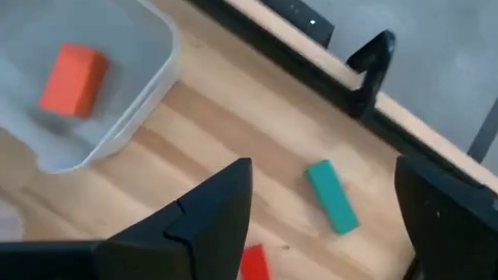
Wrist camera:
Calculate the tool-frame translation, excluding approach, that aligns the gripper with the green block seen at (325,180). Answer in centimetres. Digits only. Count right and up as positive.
[1.8, -12.3]
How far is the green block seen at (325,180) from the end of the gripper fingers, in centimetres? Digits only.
22.6
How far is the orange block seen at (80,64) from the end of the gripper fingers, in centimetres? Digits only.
27.3
